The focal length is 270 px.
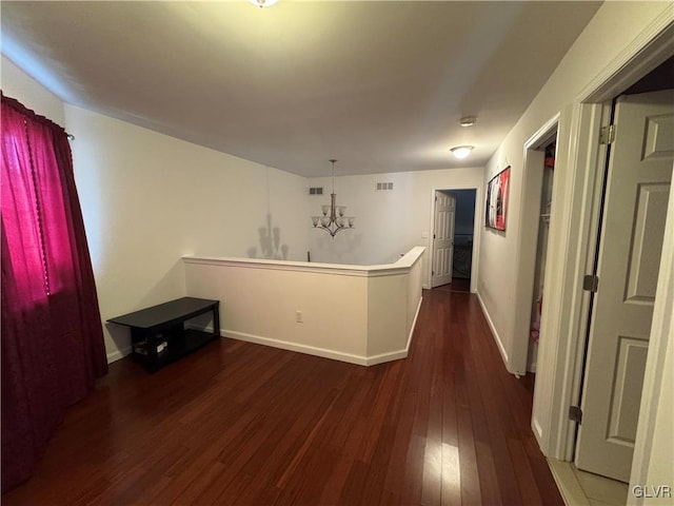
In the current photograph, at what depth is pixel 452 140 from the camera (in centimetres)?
324

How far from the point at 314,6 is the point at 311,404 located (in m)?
2.46

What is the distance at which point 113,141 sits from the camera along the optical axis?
2.64 m

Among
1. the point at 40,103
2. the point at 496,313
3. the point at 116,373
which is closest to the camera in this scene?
the point at 40,103

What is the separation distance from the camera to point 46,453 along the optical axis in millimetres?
1657

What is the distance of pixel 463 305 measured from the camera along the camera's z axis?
14.8 ft

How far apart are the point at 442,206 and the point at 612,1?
4.40 meters

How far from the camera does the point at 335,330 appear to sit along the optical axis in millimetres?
2752

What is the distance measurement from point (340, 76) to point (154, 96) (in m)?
1.48

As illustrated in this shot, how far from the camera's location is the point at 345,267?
260cm

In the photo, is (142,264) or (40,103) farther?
(142,264)

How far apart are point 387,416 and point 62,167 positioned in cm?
309

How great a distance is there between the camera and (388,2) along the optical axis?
1202mm

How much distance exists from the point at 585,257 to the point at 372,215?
14.4ft

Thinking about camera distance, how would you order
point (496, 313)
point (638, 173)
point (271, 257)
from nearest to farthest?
point (638, 173) < point (496, 313) < point (271, 257)

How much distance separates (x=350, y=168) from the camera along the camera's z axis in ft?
16.5

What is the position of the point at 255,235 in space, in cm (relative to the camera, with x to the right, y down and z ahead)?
(-141, -30, 468)

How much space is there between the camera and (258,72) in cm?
175

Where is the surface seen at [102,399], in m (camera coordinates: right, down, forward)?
(-1.88, 1.17, 2.17)

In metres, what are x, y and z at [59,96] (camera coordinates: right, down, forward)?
(-2.24, -1.26, 2.18)

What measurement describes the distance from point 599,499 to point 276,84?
3062 mm

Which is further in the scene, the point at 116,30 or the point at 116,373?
the point at 116,373

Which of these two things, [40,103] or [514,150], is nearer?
[40,103]
